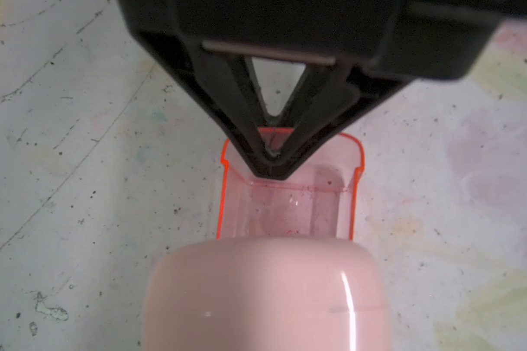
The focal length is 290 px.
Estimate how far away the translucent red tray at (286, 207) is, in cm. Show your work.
Real span: about 6.6 cm
Edges: (223, 186), (357, 187)
Span in pixels = sqrt((357 - 223)^2 + (187 - 186)^2) = 134 px
Distance = focal length * real span / span in pixels = 290 * 6.6 / 134 = 14.3 cm
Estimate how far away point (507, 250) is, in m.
0.126
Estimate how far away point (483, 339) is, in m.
0.121
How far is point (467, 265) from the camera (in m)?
0.127
